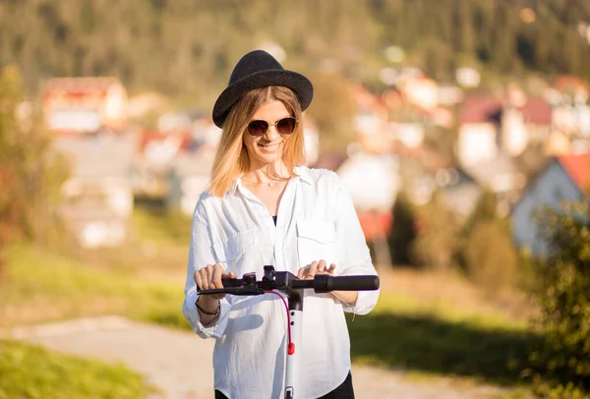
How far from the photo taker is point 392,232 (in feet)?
144

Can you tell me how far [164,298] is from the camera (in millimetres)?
15953

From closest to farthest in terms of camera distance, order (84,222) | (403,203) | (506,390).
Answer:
(506,390)
(403,203)
(84,222)

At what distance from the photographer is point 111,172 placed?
62.4m

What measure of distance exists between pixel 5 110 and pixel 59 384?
17645 mm

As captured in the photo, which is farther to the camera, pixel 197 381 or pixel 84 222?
pixel 84 222

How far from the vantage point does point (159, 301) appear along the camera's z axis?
1527 cm

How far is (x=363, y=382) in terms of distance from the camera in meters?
7.62

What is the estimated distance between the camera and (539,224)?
20.1 ft

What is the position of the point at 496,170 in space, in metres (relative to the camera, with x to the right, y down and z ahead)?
(15.26, -2.20, 66.56)

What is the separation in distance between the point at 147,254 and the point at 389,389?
39786 millimetres

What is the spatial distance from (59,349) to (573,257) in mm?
6169

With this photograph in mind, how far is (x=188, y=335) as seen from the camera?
11133mm

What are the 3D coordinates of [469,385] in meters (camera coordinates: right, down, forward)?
(1.44, 1.53, 7.22)

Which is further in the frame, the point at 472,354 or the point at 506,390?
the point at 472,354

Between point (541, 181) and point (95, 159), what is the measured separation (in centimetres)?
3399

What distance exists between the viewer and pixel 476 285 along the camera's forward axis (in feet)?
123

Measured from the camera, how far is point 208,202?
2.63 meters

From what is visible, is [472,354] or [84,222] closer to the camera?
[472,354]

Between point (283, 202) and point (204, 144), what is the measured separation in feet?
245

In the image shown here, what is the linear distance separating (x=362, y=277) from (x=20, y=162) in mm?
29755

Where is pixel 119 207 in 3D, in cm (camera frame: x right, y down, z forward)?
(-1183, 56, 5909)

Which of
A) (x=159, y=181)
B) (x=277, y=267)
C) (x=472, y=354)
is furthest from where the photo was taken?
(x=159, y=181)
